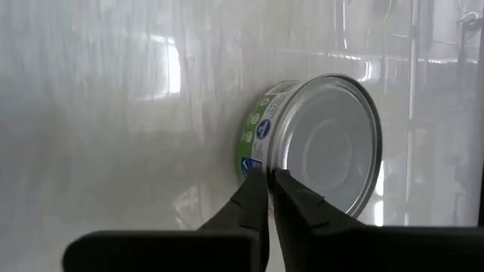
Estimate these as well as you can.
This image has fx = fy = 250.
1. Which way should you move, and how far in each direction, so you point directly at the flat round can at (325, 143)?
0.031 m right, 0.008 m up.
2. find the forward offset of the flat round can at (325, 143) from the fingertips along the tool axis
Approximately 0.022 m.
